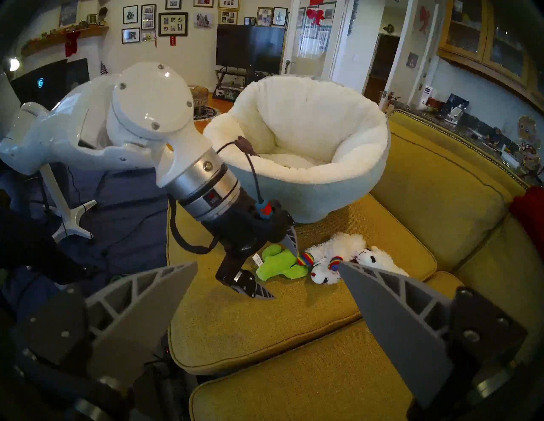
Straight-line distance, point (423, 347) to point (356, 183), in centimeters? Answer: Roughly 38.9 centimeters in a straight line.
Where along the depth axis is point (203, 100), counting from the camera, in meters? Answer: Close to 3.195 meters.
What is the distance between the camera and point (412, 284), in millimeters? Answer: It's roughly 70 millimeters from the lens.
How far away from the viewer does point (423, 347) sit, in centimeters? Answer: It's about 5.2 centimeters away.
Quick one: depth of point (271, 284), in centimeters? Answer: Around 41.6 centimeters.
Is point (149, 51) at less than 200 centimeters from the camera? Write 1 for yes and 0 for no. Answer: 0
